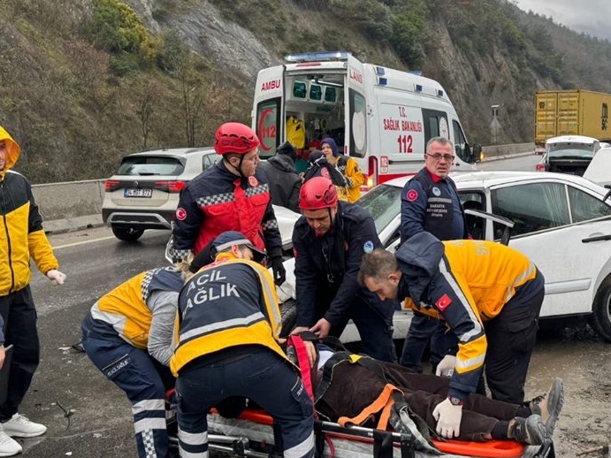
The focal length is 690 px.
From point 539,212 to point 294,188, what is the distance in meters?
2.93

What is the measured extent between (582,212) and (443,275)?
9.73 ft

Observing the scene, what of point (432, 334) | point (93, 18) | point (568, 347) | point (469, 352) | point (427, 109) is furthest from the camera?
point (93, 18)

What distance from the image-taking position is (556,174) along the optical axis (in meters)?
5.77

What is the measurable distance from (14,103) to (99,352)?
14.5m

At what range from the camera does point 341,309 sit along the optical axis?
4.14m

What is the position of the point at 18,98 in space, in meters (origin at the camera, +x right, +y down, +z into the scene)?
(-6.63, -3.06, 16.70)

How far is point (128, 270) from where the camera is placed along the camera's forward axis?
909cm

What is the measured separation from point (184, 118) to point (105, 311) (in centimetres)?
1825

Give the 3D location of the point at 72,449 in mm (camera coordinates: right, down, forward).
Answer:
(-1336, 1276, 4255)

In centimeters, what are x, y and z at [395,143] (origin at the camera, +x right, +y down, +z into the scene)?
(137, -130, 1034)

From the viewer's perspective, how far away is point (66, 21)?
20.9 m

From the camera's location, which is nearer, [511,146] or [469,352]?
[469,352]

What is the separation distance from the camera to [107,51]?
21113 mm

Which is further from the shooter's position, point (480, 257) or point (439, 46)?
point (439, 46)

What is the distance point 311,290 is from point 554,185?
256 centimetres

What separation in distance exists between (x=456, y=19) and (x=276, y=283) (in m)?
43.0

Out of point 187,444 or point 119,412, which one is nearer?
point 187,444

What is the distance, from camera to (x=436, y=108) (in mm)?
11740

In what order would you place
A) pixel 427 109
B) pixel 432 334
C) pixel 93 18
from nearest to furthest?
1. pixel 432 334
2. pixel 427 109
3. pixel 93 18

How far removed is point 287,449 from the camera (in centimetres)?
312

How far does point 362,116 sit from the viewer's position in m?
9.69

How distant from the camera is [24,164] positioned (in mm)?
15497
